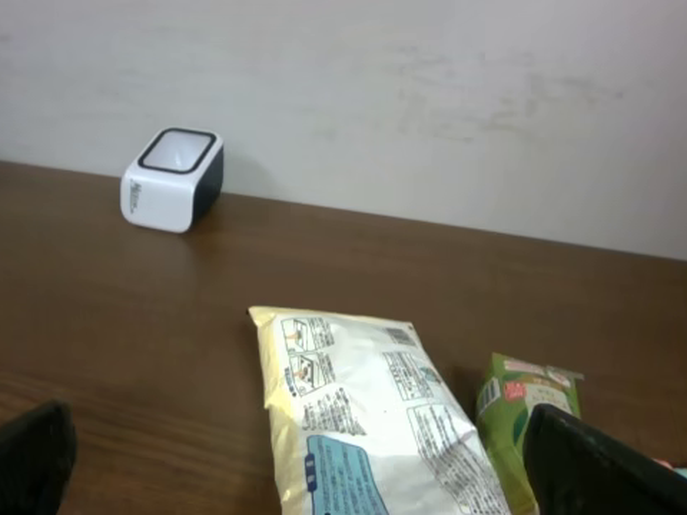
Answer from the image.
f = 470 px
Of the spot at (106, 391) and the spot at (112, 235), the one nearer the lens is the spot at (106, 391).
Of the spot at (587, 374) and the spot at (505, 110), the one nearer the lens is the spot at (587, 374).
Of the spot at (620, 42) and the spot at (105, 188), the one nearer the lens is the spot at (620, 42).
